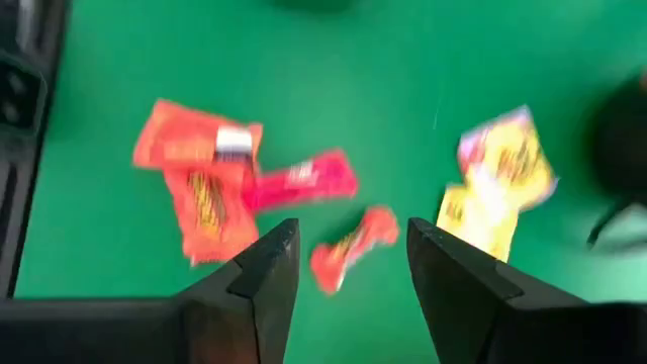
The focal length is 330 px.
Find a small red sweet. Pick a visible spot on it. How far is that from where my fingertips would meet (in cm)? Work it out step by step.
Where the fingertips would meet: at (353, 236), depth ≈ 10.9 cm
Small red sweet: at (353, 248), depth ≈ 25.4 cm
Forward = object depth − fingertip depth = 25.4 − 10.9 = 14.5 cm
Right of the fingertips ≈ 1.4 cm
Down from the fingertips ≈ 3.4 cm
Total distance = √(forward² + right² + down²) = √(14.5² + 1.4² + 3.4²) = 15.0 cm
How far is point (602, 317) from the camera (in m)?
0.04
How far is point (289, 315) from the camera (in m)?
0.09
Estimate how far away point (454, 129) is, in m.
0.30
